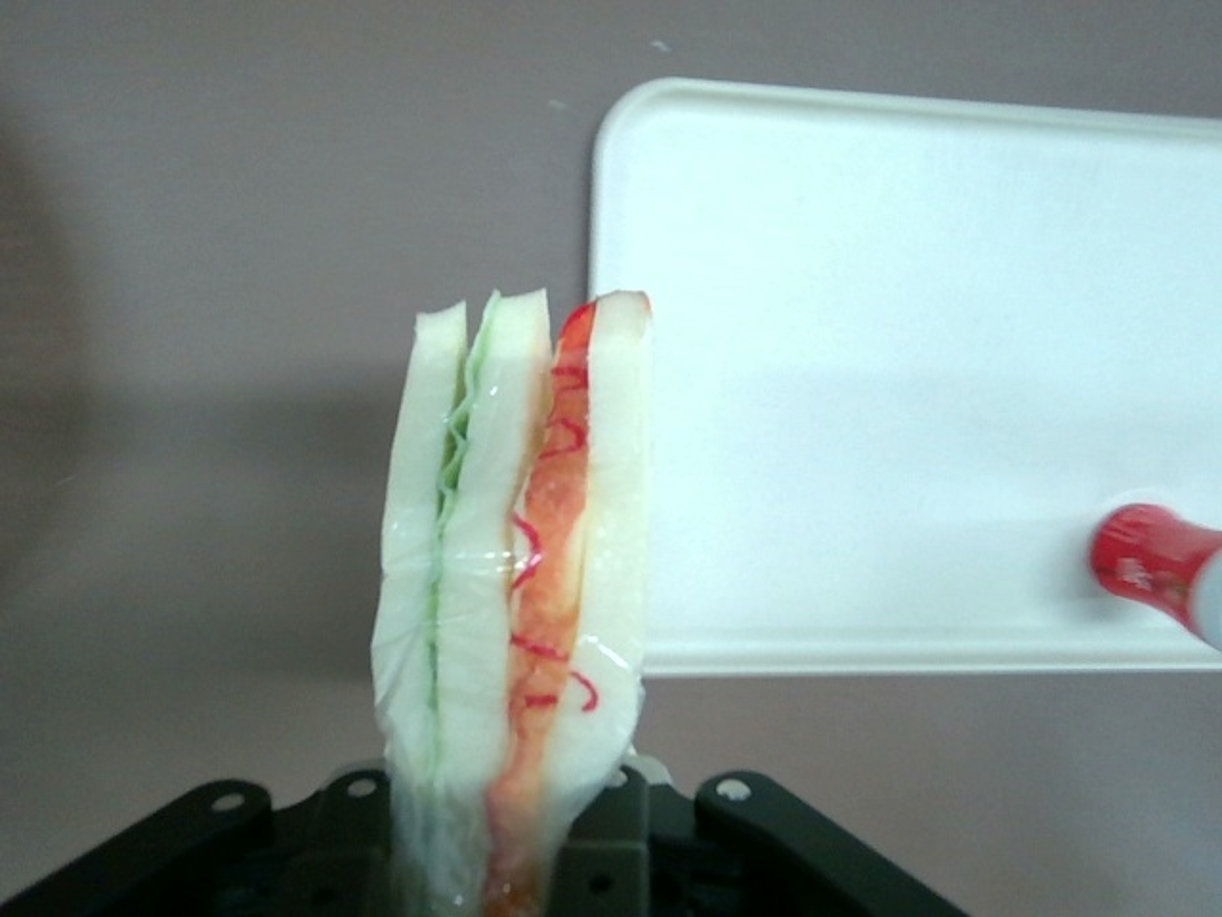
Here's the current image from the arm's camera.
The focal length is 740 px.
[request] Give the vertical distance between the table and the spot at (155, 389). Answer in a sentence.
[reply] Measured up from the table, the spot at (155, 389) is at 0 mm.
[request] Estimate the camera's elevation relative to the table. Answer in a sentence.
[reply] The lens's height over the table is 337 mm.
